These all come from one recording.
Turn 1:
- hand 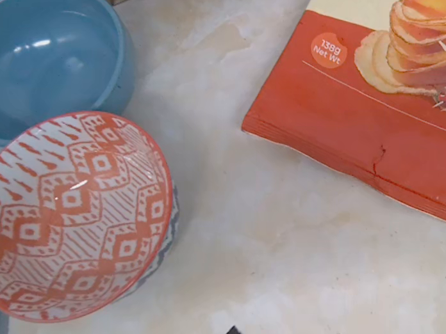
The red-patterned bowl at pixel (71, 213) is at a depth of 13 in.
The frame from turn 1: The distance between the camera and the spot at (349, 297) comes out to 11 in.
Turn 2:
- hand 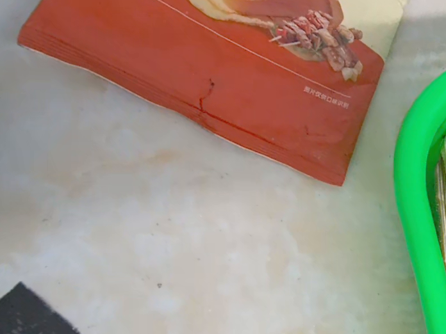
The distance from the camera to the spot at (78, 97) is 12 in.
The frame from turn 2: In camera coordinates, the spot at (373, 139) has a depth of 11 in.
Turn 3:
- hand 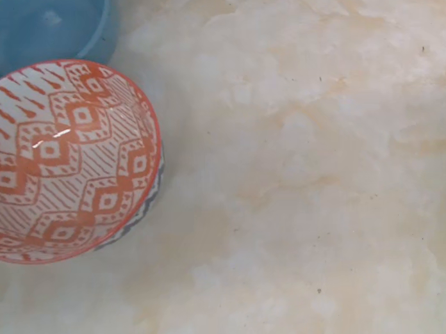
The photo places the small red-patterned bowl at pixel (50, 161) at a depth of 13 in.
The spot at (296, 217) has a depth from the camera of 12 in.
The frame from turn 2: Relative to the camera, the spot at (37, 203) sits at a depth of 12 in.
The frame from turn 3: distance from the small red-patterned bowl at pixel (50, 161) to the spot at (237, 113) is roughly 5 in
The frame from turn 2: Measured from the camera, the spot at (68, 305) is 11 in away.
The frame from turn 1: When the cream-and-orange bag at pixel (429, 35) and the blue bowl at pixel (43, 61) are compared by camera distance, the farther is the blue bowl.
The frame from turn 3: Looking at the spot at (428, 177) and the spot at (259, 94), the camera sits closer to the spot at (428, 177).
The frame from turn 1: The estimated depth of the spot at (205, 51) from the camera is 14 in.
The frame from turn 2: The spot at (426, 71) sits 12 in from the camera.
